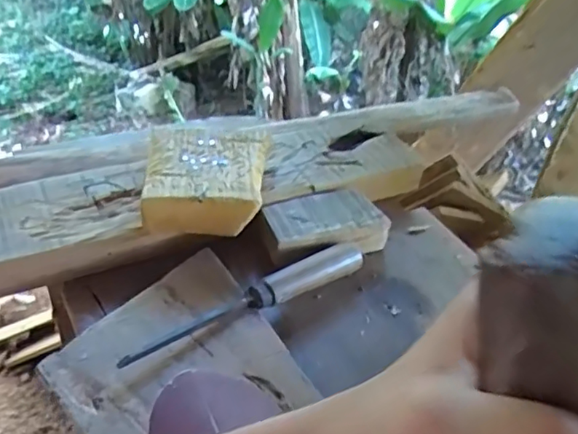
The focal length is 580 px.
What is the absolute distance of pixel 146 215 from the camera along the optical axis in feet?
1.63

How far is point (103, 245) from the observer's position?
1.672ft

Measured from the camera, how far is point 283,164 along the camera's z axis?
0.62 m

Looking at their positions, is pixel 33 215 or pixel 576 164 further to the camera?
pixel 576 164

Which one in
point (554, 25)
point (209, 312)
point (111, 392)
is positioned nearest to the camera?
point (111, 392)

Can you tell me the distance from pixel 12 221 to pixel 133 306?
0.15m

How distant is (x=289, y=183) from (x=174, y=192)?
5.45 inches

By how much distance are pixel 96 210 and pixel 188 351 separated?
0.586 feet

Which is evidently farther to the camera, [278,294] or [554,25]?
[554,25]

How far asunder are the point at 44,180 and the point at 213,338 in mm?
248

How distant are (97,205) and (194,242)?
0.10 m

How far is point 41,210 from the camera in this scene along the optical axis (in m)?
0.53

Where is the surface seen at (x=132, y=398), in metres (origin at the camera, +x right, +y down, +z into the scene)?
(-0.108, 0.125, 0.400)

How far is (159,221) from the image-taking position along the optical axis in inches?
19.67

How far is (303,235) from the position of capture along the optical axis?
0.54m

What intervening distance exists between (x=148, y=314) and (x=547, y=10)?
2.141ft

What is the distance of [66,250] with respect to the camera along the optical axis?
0.49 meters

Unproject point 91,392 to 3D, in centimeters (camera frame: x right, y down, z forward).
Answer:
(-13.5, 12.0, 39.9)

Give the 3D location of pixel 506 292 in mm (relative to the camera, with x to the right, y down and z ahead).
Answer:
(46, 16, 123)

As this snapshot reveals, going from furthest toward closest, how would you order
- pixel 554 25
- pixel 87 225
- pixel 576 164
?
pixel 554 25 > pixel 576 164 > pixel 87 225

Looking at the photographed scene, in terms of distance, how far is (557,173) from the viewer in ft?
2.44

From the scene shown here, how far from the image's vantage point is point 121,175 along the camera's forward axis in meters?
0.58

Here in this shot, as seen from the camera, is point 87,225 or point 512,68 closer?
point 87,225
